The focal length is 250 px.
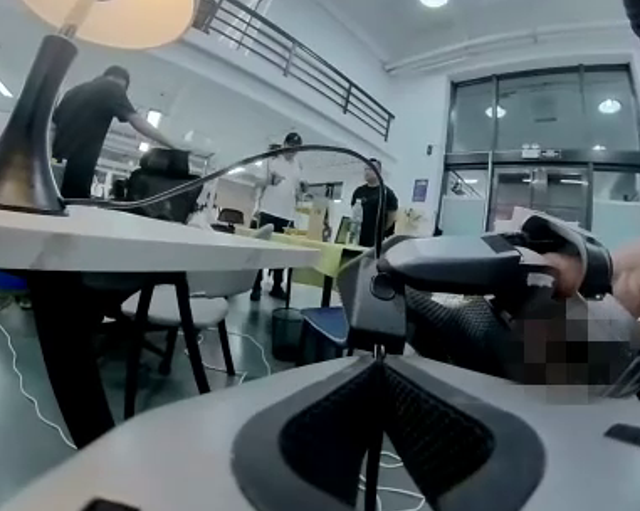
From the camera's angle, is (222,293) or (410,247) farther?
(222,293)

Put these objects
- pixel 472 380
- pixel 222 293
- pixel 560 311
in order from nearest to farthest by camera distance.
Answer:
1. pixel 472 380
2. pixel 560 311
3. pixel 222 293

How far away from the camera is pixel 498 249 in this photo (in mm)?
121

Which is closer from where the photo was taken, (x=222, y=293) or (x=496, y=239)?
(x=496, y=239)

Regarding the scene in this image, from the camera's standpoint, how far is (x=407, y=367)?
0.09m

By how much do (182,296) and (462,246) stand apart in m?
0.81

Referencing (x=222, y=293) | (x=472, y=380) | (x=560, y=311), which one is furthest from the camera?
(x=222, y=293)

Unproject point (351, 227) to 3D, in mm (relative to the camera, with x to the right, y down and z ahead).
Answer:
(267, -235, 2125)

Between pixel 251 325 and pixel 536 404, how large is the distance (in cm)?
217.8

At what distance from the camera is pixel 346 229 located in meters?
2.14

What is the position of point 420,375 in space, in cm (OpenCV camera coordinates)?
(3.6, 4.7, 8.6)

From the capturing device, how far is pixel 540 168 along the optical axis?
3163 millimetres

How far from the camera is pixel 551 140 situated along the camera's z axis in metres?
2.93

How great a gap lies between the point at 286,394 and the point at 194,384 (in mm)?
1356

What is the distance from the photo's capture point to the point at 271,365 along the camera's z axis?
149.3 centimetres

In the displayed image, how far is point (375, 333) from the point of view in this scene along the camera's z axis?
12.5 centimetres

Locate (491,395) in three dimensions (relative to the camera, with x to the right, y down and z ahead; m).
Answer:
(0.053, 0.047, 0.065)

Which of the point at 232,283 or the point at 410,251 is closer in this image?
the point at 410,251

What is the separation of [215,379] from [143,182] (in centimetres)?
118.1

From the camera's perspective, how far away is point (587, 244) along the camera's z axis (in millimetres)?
107

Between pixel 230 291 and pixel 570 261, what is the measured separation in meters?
0.90

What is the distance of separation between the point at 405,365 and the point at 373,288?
48mm

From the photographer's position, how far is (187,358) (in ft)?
4.43
